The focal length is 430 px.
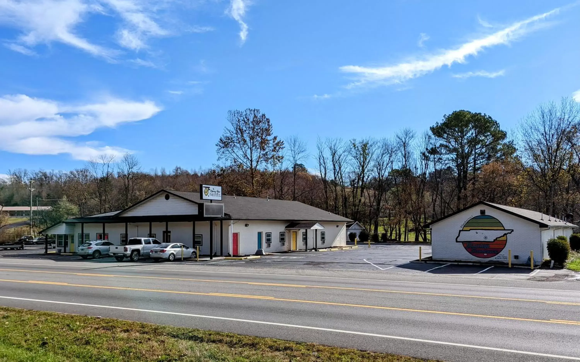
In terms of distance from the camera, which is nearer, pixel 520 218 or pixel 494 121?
pixel 520 218

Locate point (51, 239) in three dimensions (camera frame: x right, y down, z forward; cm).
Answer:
(-3505, 857, 6375)

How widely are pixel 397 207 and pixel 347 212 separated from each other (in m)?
9.79

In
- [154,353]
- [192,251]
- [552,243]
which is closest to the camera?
[154,353]

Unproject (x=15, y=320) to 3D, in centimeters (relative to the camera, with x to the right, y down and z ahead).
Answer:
(-615, 313, 970)

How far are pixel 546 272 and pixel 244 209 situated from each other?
78.3 feet

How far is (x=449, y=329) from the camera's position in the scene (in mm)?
9047

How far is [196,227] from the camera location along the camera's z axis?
36406 millimetres

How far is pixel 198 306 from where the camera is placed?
11.8m

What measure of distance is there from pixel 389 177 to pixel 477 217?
139 ft

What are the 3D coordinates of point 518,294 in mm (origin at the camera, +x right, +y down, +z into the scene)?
(7655, 3807, 14523)

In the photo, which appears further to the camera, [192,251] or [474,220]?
[192,251]

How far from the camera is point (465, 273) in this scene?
22266mm

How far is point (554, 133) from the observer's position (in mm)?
48156

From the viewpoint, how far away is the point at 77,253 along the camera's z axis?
3625 centimetres

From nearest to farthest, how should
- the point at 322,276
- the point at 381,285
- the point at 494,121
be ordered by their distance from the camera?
the point at 381,285
the point at 322,276
the point at 494,121

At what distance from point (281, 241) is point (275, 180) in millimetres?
28877

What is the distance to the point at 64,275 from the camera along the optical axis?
2067 cm

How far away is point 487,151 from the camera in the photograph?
55.4m

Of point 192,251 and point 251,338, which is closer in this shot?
point 251,338

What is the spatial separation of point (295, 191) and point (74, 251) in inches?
1545

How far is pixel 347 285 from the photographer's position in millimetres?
16562

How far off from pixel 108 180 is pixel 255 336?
69875 millimetres
